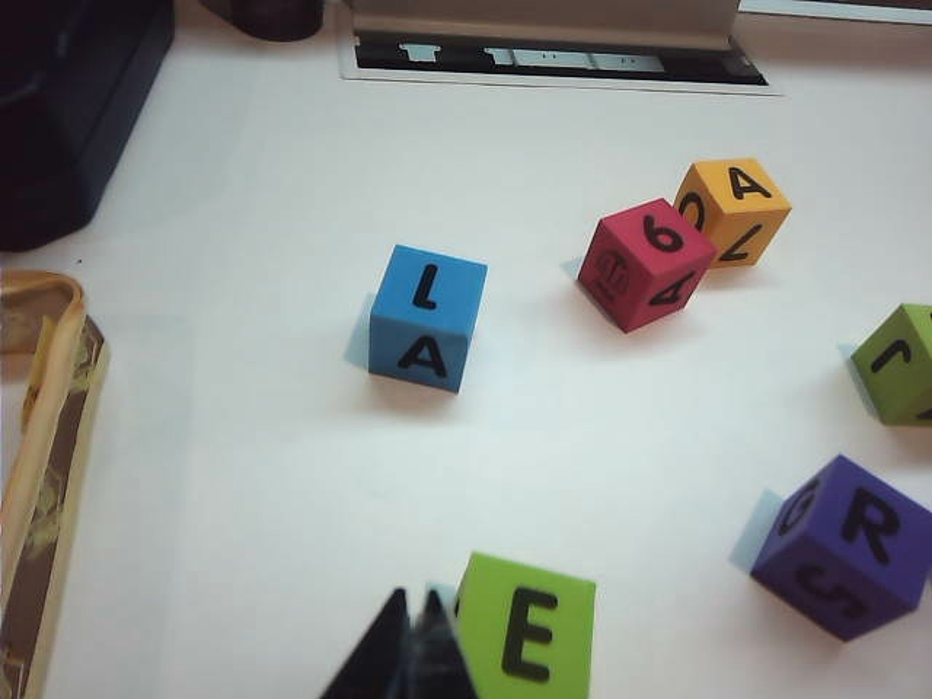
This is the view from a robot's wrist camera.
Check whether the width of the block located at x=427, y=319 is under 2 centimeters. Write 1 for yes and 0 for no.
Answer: 0
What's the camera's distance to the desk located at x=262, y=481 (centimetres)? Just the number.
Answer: 31
